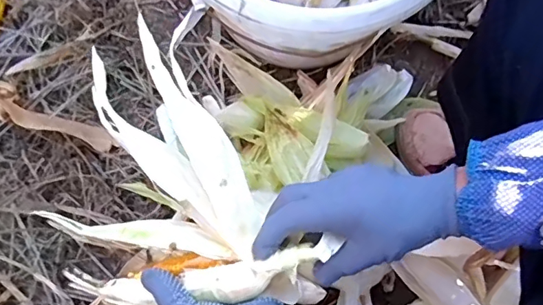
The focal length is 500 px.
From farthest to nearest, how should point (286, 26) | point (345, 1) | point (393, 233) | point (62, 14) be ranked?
1. point (62, 14)
2. point (345, 1)
3. point (286, 26)
4. point (393, 233)

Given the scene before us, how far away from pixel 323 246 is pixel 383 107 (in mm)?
380

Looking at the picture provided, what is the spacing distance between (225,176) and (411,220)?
0.141m

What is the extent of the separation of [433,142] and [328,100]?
0.168m

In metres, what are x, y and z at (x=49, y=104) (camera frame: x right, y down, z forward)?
(-0.343, -0.073, 0.807)

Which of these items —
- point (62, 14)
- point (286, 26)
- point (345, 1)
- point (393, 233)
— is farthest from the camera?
point (62, 14)

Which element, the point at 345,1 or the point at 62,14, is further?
the point at 62,14

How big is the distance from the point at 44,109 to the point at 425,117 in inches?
22.81

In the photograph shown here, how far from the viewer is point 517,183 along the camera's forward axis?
321mm

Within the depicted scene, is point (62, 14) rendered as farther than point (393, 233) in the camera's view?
Yes

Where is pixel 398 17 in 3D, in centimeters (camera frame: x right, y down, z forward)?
(11.3, -11.8, 43.9)

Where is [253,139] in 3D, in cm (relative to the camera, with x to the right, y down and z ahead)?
(-2.1, -1.6, 64.5)

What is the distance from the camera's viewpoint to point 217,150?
0.380 m

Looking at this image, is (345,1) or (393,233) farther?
(345,1)

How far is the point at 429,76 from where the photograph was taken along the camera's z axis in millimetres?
744

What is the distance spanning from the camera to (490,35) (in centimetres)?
42.7

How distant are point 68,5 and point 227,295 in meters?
0.571

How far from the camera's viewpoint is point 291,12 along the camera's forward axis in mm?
417

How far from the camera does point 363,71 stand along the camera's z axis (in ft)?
2.518

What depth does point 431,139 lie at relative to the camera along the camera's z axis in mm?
666

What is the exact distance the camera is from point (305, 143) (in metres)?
0.608

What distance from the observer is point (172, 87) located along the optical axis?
1.213 ft

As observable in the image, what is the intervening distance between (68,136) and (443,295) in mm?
586
